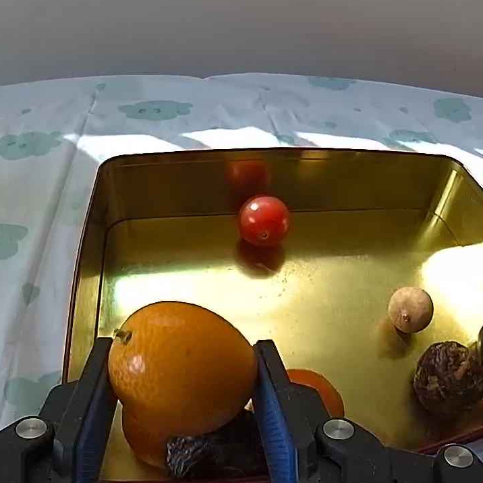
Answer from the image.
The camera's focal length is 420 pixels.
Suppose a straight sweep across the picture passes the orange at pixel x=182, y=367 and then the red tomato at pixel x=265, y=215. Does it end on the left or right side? right
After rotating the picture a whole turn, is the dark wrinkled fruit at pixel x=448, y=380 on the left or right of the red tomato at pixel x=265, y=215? right
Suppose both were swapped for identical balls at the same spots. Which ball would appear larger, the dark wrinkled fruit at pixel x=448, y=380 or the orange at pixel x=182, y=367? the orange
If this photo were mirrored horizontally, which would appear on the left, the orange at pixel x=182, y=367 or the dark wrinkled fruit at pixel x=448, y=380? the dark wrinkled fruit
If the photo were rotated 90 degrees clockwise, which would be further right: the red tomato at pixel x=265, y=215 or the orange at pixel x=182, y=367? the red tomato
